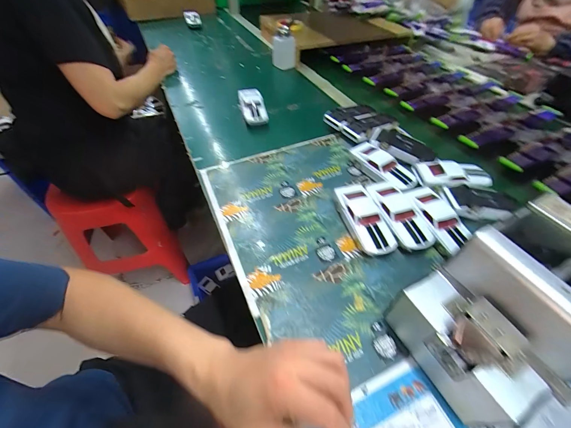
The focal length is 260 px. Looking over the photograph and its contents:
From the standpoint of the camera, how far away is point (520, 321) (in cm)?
23.5

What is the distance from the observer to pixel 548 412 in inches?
10.59

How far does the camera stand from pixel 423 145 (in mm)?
536

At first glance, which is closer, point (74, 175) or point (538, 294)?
point (538, 294)

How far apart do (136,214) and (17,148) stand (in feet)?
1.034

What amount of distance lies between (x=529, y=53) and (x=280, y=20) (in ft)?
2.737

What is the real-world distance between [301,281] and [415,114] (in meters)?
0.536

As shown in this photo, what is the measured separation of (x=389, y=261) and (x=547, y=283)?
18.8 centimetres

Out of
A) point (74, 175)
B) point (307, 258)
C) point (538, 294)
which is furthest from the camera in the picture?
point (74, 175)

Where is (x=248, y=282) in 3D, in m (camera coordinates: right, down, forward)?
(-0.052, 0.096, 0.367)

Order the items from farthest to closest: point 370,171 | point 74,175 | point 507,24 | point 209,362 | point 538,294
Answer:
point 507,24 > point 74,175 > point 370,171 > point 209,362 > point 538,294

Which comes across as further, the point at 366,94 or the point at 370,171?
the point at 366,94

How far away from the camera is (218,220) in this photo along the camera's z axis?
44.3 cm

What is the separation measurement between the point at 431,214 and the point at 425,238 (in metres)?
0.039

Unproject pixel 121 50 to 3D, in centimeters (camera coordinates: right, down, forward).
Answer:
(-74.1, -74.1, 119.3)

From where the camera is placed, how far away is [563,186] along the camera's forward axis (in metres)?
0.457

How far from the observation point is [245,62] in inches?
36.31

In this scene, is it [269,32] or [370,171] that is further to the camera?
[269,32]

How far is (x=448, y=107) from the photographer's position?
62.0cm

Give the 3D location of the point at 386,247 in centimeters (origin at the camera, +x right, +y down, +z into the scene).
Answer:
(14.4, 4.8, 37.6)

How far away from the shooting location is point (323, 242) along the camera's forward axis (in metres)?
0.406

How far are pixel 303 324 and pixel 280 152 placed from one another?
35.3 cm

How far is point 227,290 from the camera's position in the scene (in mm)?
1130
